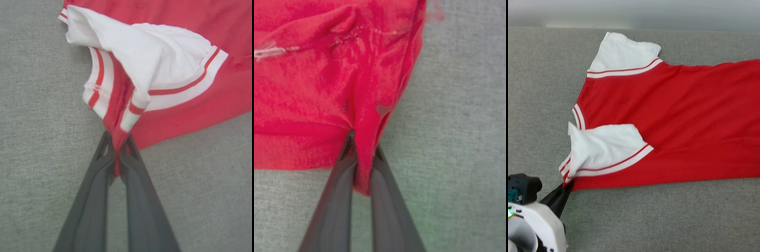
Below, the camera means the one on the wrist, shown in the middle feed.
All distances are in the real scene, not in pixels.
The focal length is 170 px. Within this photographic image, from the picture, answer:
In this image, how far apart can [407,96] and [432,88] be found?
15 millimetres

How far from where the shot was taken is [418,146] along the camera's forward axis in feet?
0.335

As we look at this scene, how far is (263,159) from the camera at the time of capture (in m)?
0.087

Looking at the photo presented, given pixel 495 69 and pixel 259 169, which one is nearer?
pixel 259 169

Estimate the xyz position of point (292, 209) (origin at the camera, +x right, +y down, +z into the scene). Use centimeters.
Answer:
(-5.0, 4.8, 9.3)

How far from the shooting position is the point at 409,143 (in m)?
0.101

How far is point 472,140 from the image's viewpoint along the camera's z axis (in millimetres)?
107

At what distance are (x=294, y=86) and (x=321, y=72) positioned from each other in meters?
0.016

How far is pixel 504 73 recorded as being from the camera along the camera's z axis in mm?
111

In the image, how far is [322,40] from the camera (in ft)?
0.287

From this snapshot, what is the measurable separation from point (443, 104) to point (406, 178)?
0.048 meters

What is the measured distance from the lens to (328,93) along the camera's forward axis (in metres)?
0.087

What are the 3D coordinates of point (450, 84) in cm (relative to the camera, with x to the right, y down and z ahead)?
(4.1, -2.4, 10.6)

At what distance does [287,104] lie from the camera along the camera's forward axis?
0.085 m

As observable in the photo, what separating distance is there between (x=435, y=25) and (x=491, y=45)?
1.46 inches

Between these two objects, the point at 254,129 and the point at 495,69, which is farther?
the point at 495,69

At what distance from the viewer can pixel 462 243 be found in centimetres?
10.6

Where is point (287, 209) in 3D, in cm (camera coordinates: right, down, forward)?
(-5.3, 4.8, 9.2)

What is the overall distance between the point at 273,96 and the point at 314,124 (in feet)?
0.087

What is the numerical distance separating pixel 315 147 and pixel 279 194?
0.116 feet
